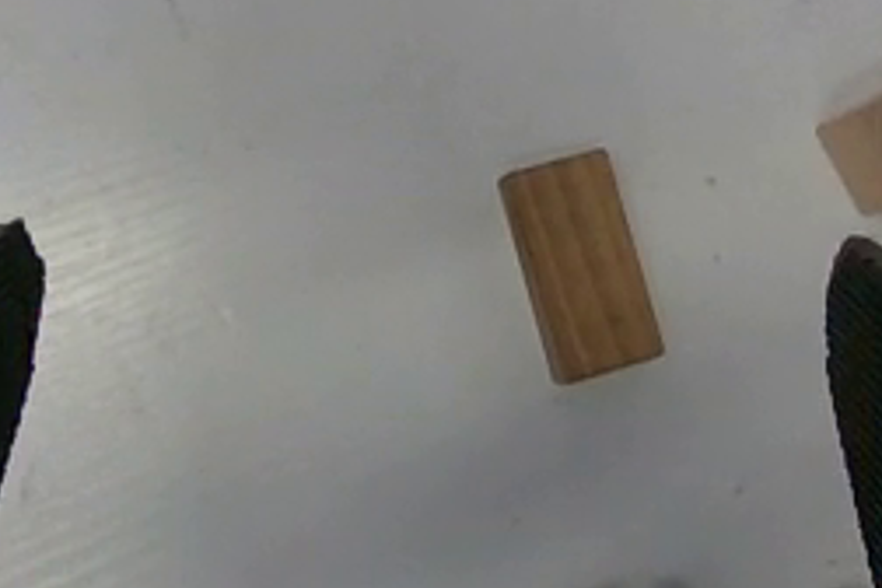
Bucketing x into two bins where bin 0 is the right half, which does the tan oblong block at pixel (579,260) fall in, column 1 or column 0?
column 0
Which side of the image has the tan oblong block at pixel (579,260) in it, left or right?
right
